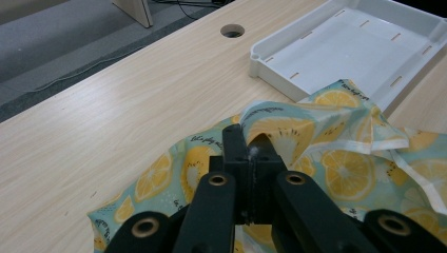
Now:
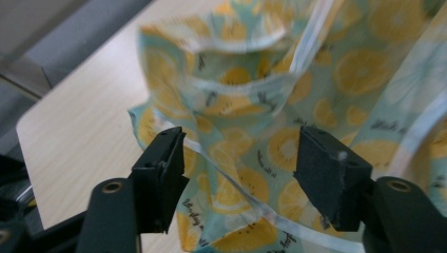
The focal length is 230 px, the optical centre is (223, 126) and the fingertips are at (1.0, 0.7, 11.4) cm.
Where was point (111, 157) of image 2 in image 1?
out of view
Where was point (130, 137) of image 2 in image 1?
[76, 235]
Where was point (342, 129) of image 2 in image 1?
out of view
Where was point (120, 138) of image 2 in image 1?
[64, 233]
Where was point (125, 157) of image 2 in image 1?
out of view
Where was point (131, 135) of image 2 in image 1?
[79, 232]
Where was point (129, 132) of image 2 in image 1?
[77, 227]
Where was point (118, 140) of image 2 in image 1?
[60, 236]
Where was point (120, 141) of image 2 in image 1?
[62, 239]
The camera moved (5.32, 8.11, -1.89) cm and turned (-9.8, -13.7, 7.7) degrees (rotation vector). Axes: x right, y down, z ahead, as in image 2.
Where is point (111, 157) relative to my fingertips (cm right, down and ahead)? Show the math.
Same point in image 1: out of view, so can't triangulate
Estimated depth ≈ 31.8 cm
Right of the camera ≈ -15.7 cm
Down from the camera ≈ 4.3 cm
From the fingertips = (right, down, depth) - fingertips = (-15.7, 4.3, 31.8) - (1.0, 0.7, 11.4) = (-16.7, 3.6, 20.4) cm
Would the fingertips close on that exact spot? no
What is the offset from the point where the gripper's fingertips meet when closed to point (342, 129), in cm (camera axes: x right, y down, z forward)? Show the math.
Same point in image 1: out of view, so can't triangulate
Estimated depth ≈ 20.6 cm
Right of the camera = (x - centre x) · depth / focal length = (342 - 223) · 20.6 / 230 = 10.7 cm
Down from the camera = (y - centre y) · depth / focal length = (129 - 126) · 20.6 / 230 = 0.3 cm
From the fingertips = (right, down, depth) - fingertips = (10.7, 0.3, 20.6) - (1.0, 0.7, 11.4) = (9.7, -0.4, 9.2) cm
Would the fingertips close on that exact spot? no
